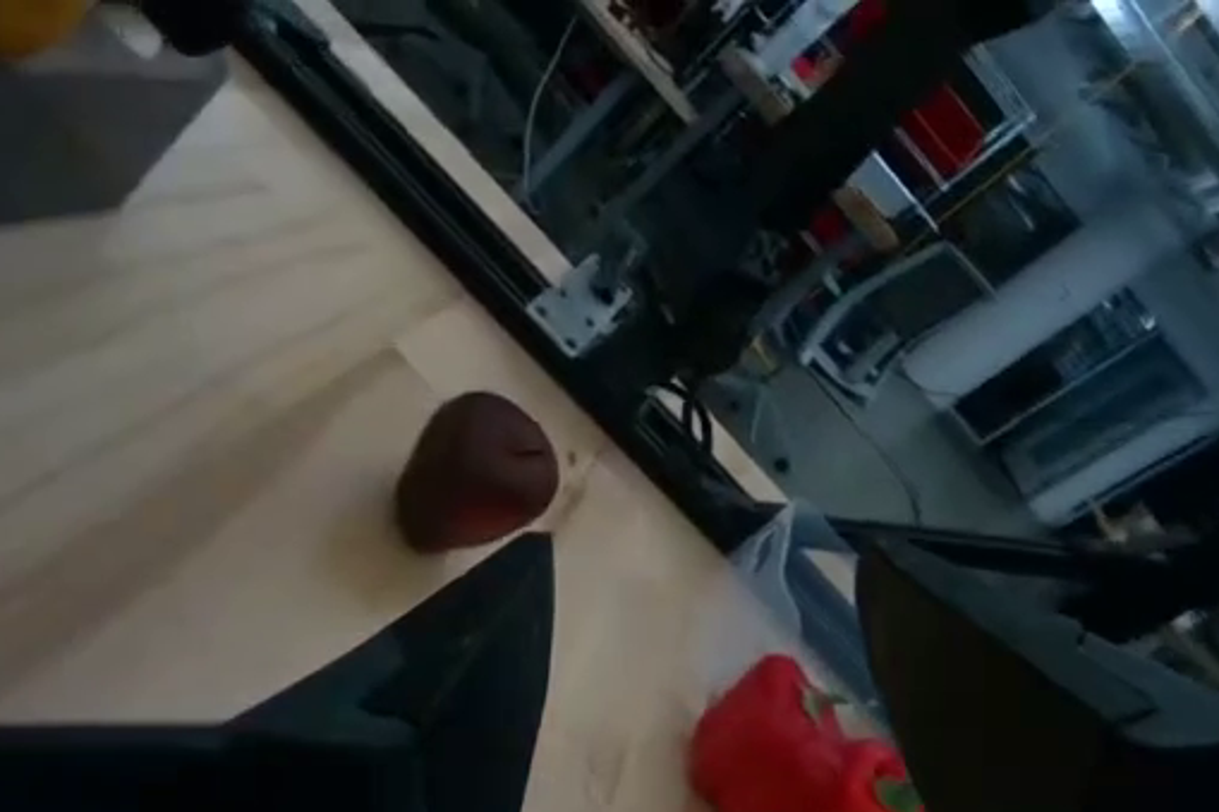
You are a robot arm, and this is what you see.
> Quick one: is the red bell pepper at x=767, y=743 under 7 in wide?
yes
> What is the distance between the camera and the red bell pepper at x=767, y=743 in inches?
15.0 in.
